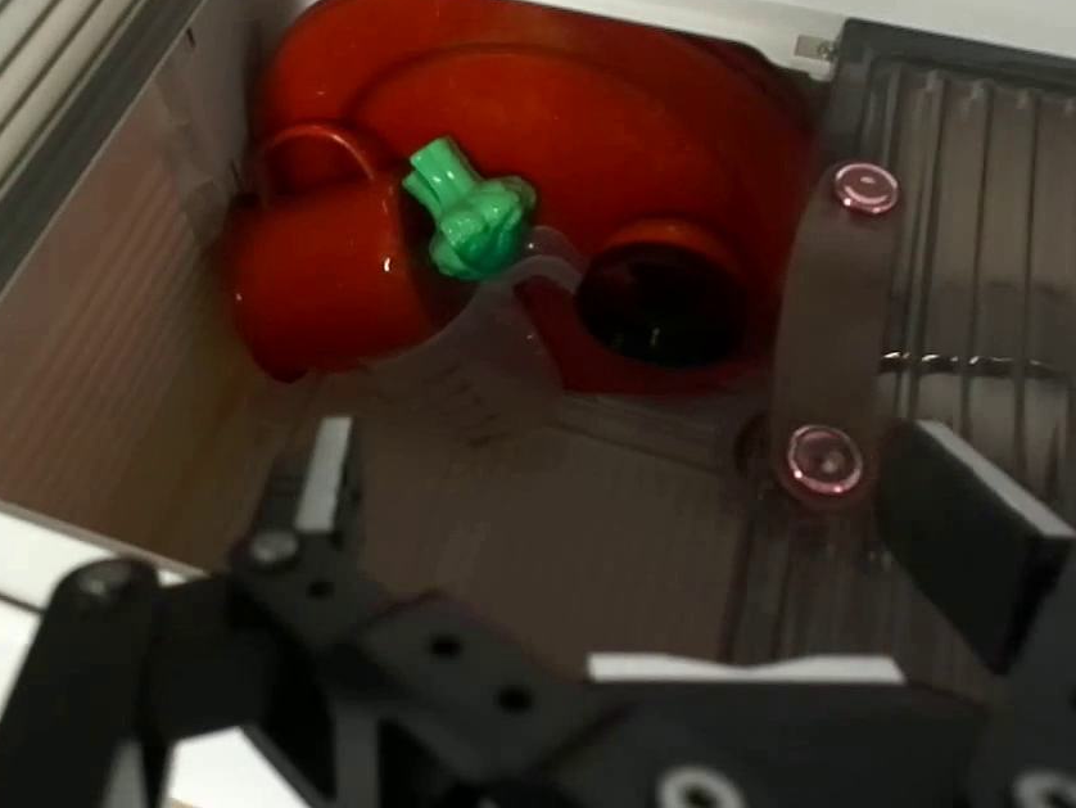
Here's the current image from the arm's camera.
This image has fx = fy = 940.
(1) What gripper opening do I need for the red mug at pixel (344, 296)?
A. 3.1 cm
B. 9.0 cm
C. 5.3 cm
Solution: B. 9.0 cm
